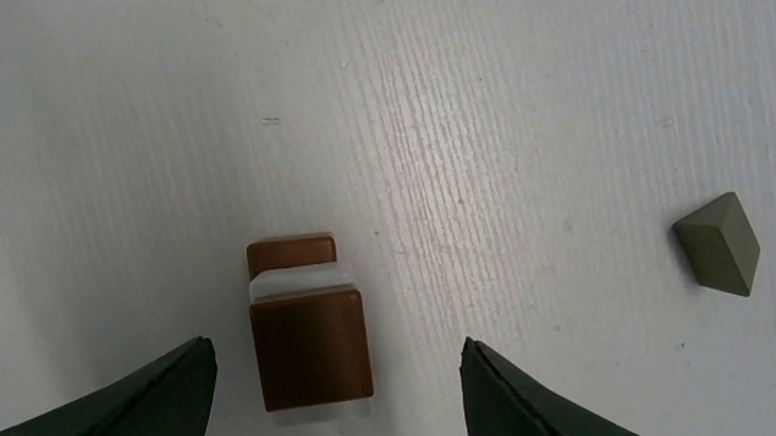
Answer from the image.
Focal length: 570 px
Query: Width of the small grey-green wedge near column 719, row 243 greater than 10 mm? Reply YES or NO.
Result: YES
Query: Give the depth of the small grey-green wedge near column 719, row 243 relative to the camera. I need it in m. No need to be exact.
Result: 0.20
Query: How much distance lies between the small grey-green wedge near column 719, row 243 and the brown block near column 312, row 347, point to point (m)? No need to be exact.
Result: 0.16
